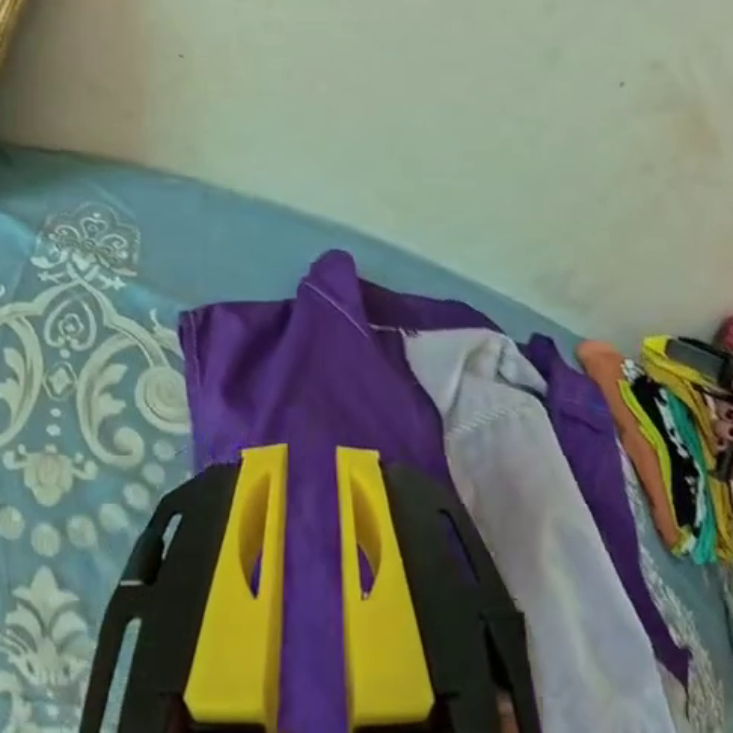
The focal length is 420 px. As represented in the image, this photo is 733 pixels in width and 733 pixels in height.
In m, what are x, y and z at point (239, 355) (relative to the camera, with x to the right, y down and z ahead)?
(-0.088, -0.010, 0.288)

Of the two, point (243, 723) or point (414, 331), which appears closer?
point (243, 723)

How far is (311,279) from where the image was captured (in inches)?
14.17

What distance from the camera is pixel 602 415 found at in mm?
469

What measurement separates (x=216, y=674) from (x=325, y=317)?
301 mm

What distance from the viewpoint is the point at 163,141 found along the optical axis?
1.340 ft

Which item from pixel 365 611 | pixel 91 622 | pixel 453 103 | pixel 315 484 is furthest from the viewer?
pixel 453 103

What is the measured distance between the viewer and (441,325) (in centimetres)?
45.7

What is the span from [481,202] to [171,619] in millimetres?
613

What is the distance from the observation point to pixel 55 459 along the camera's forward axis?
0.19m

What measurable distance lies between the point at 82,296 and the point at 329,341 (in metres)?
0.19

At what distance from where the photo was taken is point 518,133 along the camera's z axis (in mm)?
497

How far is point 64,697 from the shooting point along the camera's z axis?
4.69 inches

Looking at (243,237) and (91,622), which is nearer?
(91,622)

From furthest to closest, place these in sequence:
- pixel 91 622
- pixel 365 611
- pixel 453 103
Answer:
1. pixel 453 103
2. pixel 91 622
3. pixel 365 611

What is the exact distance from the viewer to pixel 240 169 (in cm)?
46.2

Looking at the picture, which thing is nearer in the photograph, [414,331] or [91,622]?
[91,622]

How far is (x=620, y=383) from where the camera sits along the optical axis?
25.77 inches

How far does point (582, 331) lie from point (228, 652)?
3.008 feet

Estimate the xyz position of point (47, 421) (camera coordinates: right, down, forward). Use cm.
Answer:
(-18.6, 2.4, 20.2)

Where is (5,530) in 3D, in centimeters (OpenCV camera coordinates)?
(-18.4, 7.4, 15.3)

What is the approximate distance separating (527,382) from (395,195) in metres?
0.28

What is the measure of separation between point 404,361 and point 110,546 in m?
0.28
